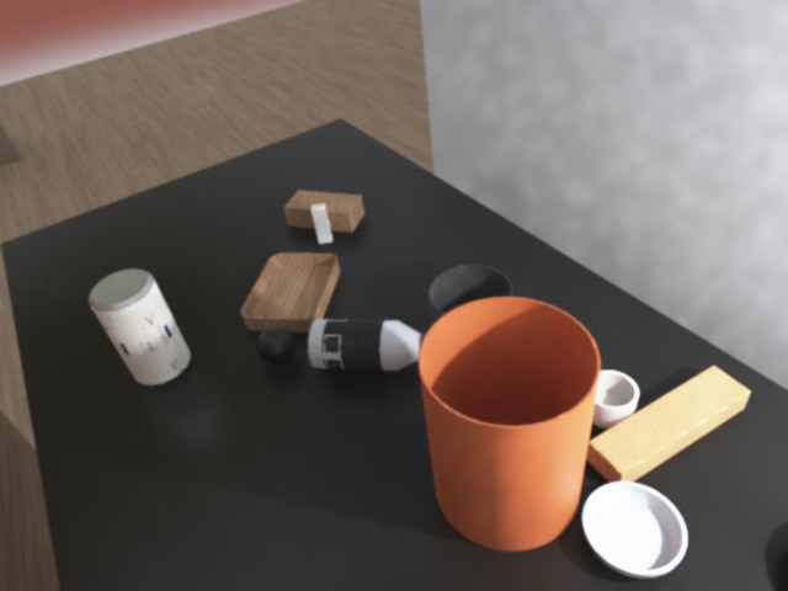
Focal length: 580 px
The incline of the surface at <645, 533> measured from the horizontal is 0°.
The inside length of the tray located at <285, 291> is 12.7 cm.
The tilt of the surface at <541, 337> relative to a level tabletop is 90°.
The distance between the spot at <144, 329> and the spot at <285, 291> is 19.8 cm.
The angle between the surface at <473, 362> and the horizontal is 90°.
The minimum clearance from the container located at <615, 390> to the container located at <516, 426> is 4.1 cm.
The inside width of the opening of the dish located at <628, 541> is 7.0 cm.
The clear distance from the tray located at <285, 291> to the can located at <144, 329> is 7.2 cm.
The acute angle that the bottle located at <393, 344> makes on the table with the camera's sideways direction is 9°.
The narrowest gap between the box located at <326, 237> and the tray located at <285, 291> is 5.1 cm.
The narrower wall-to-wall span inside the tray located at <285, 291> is 9.3 cm.
